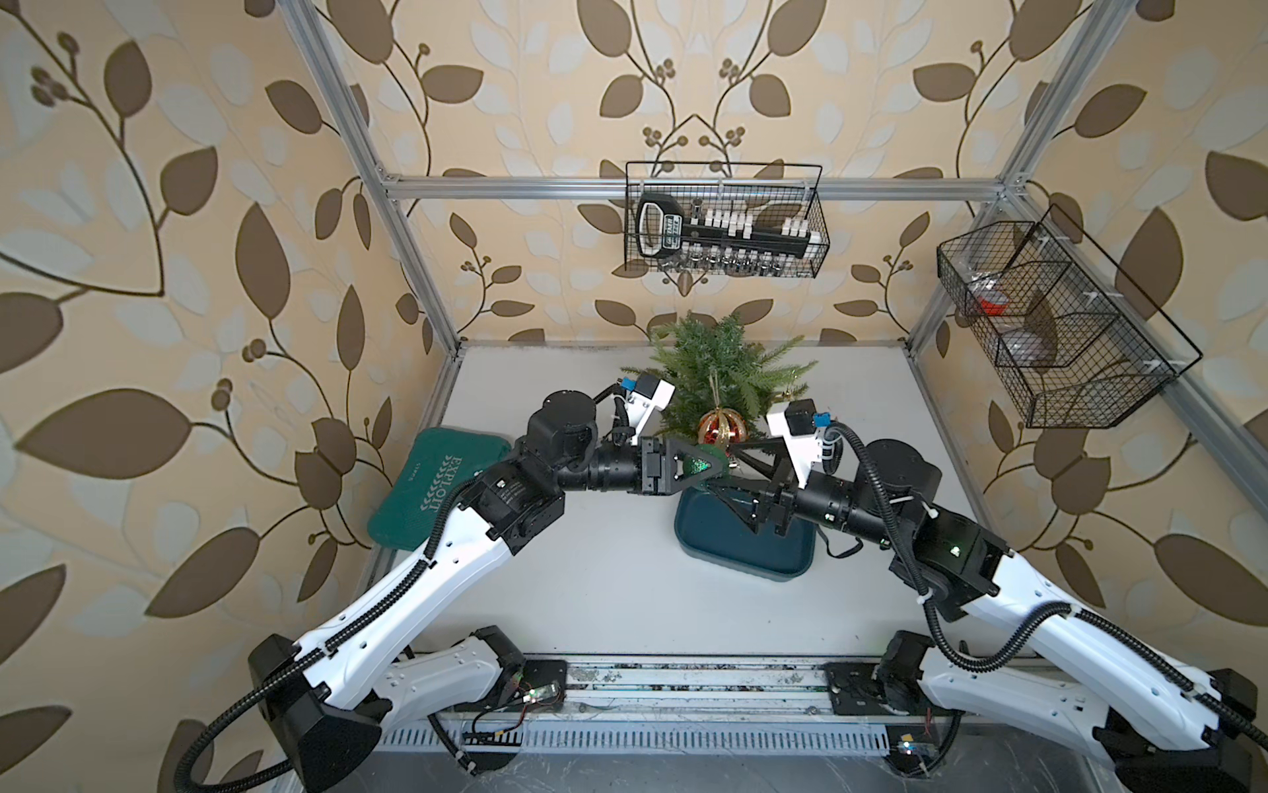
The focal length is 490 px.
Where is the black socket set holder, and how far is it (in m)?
(726, 239), 0.851 m
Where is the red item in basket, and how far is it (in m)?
(989, 309), 0.837 m
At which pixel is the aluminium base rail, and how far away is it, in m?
(648, 687), 0.764 m
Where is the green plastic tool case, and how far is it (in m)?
(438, 462), 0.964 m
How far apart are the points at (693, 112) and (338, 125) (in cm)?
61.3
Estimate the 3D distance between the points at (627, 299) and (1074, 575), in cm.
99.4
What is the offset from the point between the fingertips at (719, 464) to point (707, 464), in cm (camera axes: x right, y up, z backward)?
-1.8, 0.5, 3.3
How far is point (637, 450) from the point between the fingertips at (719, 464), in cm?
11.1
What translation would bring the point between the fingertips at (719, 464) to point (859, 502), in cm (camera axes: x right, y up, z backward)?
12.7, -2.2, 11.3
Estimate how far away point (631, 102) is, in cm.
83.5
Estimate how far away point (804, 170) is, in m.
0.922
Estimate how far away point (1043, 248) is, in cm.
81.9
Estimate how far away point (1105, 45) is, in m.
0.748
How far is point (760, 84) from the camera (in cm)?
81.3
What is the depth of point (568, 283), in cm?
112.8
